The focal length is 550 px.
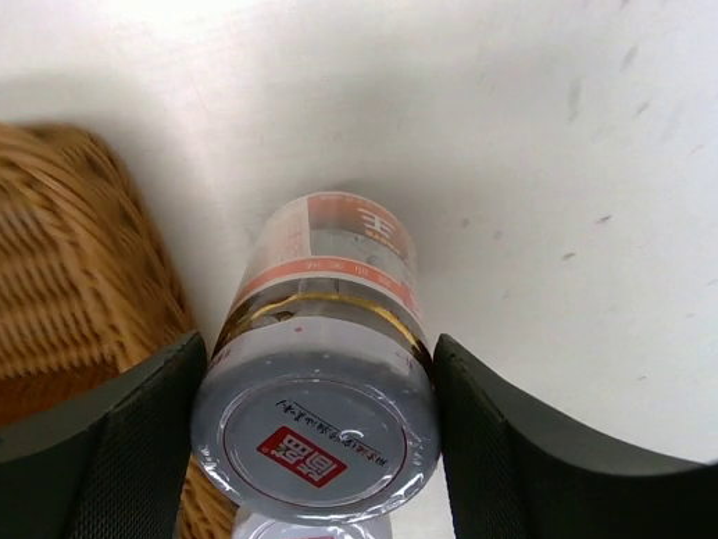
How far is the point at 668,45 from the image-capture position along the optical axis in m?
0.216

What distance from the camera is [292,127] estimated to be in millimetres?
223

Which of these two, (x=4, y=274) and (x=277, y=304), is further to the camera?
(x=4, y=274)

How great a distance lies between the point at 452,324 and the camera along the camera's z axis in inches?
10.48

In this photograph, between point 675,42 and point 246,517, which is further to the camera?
point 675,42

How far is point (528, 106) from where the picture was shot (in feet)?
0.733

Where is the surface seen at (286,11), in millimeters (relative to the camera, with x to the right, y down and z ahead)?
(-27, -96, 205)

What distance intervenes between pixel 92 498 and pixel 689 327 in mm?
280

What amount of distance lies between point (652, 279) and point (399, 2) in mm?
171

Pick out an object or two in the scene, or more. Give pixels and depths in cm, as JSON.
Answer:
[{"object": "dark jar", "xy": [325, 309], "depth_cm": 12.9}]

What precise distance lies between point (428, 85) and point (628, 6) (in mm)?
79

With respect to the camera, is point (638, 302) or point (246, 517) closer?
point (246, 517)

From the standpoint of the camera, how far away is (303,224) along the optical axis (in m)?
0.172

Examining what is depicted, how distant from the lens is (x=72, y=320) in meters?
0.252

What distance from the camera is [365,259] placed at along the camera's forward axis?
154 mm

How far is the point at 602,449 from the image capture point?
73 millimetres

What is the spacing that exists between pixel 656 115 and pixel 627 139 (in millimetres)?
14

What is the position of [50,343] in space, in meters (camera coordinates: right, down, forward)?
(-0.150, 0.036, 0.256)
